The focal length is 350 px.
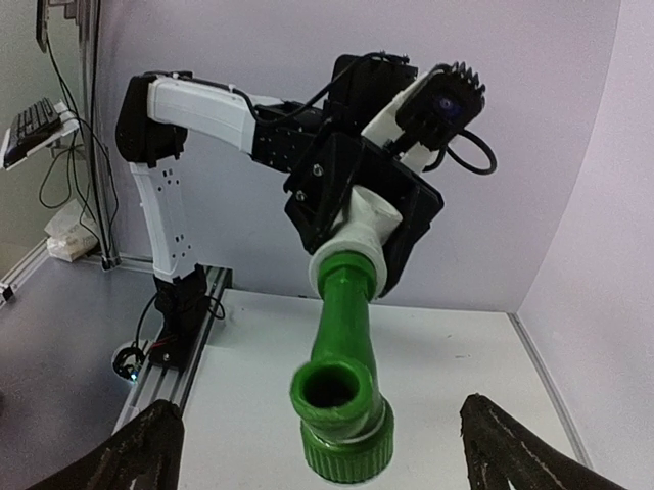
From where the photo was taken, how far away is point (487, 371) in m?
0.640

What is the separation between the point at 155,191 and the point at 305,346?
0.395 m

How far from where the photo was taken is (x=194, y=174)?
0.677 m

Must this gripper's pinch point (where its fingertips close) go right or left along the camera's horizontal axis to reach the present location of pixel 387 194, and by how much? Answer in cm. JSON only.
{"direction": "right", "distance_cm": 4.2}

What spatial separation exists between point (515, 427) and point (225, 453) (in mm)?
495

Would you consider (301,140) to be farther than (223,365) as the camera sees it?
No

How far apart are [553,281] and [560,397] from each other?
27.2 centimetres

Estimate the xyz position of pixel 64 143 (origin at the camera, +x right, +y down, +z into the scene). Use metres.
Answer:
(-0.600, -0.241, 0.657)

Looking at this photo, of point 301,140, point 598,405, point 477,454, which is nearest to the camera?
point 477,454

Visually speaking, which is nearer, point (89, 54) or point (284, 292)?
point (89, 54)

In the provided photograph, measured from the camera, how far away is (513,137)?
613mm

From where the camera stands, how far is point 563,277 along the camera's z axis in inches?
26.31

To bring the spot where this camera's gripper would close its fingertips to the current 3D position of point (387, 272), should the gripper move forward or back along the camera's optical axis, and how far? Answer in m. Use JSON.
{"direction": "forward", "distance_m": 0.086}

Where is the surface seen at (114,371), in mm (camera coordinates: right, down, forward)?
(-358, 220, 520)

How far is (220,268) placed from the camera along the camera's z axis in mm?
791

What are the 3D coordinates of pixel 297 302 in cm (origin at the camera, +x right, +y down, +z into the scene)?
(-4.8, 12.6, 77.1)

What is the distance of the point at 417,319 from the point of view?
77.1 cm

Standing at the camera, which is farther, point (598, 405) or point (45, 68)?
point (45, 68)

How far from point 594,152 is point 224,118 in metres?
0.739

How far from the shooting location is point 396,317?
766mm

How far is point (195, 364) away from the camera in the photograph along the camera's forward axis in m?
0.578

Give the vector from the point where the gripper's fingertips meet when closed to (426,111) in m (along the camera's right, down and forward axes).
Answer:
(0.059, -0.128, 0.093)

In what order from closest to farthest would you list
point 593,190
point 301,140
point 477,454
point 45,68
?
point 477,454 → point 301,140 → point 593,190 → point 45,68

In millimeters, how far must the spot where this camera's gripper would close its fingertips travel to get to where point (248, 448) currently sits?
460

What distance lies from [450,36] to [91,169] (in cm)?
76.1

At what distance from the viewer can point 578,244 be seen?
628 millimetres

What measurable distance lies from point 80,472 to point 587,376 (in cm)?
78.9
